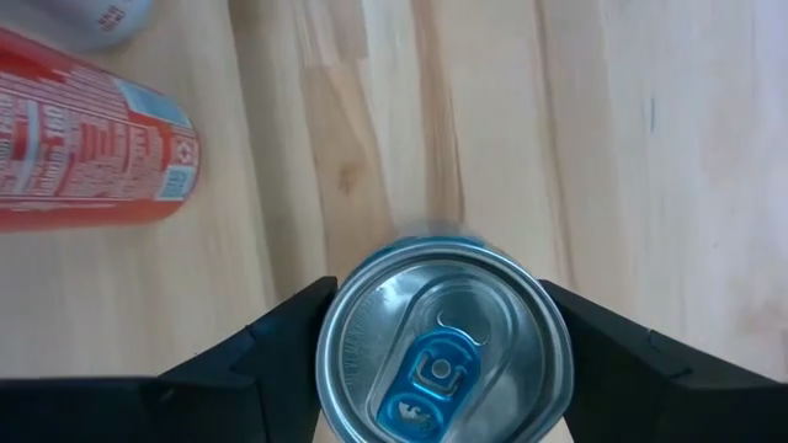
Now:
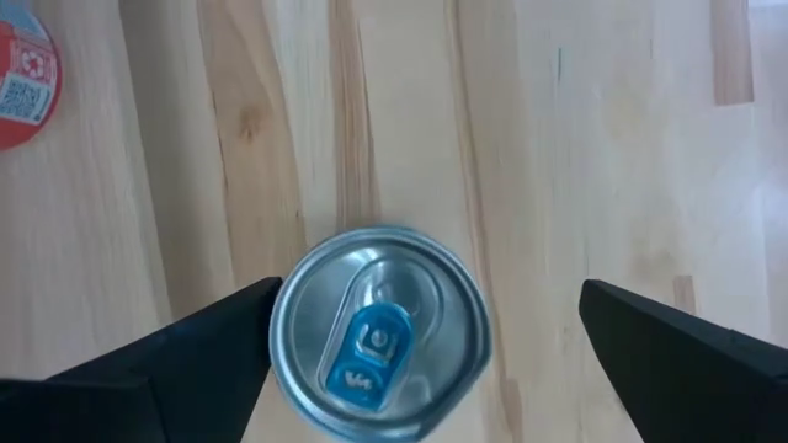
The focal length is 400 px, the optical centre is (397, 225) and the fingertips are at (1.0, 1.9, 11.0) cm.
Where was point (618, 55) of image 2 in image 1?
[718, 102]
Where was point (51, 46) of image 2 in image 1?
[194, 132]
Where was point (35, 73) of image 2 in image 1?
[185, 159]
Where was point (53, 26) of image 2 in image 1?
[193, 115]
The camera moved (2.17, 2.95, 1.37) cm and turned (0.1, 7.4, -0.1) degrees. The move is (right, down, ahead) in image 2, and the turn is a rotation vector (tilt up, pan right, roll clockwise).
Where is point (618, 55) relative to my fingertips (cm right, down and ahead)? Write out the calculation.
Same point in image 1: (718, 102)
Lens distortion: small
With the camera's turn undone = (718, 102) rotated by (-0.1, -7.4, 0.1) degrees = (641, 114)
Shift in y = 114 − 55 = 59 px
Pixels from centre = 114 − 225 = -111 px
Depth = (focal length × move down − pixels from centre × move ahead) ÷ shift = (400 × 2.95 − (-111) × 1.37) ÷ 59 = (1180 − (-152.07)) ÷ 59 = 1332.07 ÷ 59 = 22.6 cm
Right of the camera ≈ 12.7 cm
Down from the camera ≈ -9.7 cm
From the fingertips = (right, down, depth) − fingertips = (12.7, -9.7, 22.6) − (1.0, 1.9, 11.0) = (11.7, -11.6, 11.6) cm
Between the fingers? no
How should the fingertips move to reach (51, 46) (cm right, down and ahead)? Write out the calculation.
Same point in image 1: (194, 132)
Lens distortion: small
With the camera's turn undone = (194, 132) rotated by (-0.1, -7.4, 0.1) degrees = (124, 125)
Shift in y = 125 − 46 = 79 px
Pixels from centre = 125 − 225 = -100 px
Depth = (focal length × move down − pixels from centre × move ahead) ÷ shift = (400 × 2.95 − (-100) × 1.37) ÷ 79 = (1180 − (-137)) ÷ 79 = 1317 ÷ 79 = 16.7 cm
Right of the camera ≈ -14.6 cm
Down from the camera ≈ -7.6 cm
From the fingertips = (right, down, depth) − fingertips = (-14.6, -7.6, 16.7) − (1.0, 1.9, 11.0) = (-15.6, -9.5, 5.7) cm
Between the fingers? no
